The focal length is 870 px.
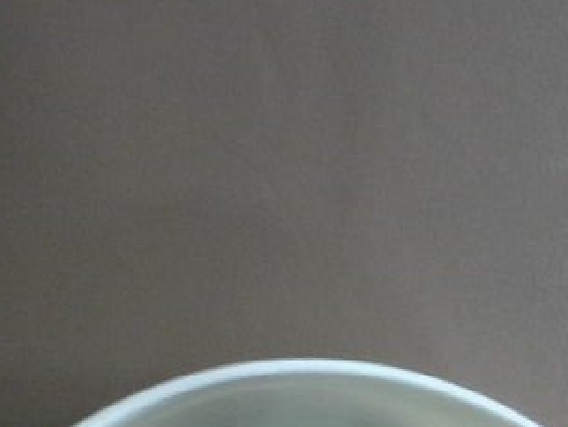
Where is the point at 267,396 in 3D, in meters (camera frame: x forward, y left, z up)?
(0.165, 0.003, -0.035)

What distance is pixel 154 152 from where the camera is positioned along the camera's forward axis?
170 mm

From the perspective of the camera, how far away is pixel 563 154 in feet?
0.571

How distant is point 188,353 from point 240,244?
0.024m

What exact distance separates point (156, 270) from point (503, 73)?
78mm

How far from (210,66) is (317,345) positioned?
59 millimetres

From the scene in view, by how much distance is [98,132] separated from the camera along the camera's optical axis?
17.0cm

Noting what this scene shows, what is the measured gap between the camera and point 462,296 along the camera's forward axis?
0.172 meters

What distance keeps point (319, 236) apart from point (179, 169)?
0.100 feet

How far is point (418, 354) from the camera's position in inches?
6.76

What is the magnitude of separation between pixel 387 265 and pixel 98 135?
62 millimetres

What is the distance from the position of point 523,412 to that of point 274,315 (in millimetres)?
53

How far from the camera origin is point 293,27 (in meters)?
0.172

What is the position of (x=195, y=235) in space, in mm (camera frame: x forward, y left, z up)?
(170, 17, -4)

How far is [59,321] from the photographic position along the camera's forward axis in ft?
0.554

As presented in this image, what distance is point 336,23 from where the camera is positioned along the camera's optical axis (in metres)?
0.173

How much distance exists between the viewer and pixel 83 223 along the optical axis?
17.0 centimetres

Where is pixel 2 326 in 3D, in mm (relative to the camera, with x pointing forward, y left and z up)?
(168, 55, -22)
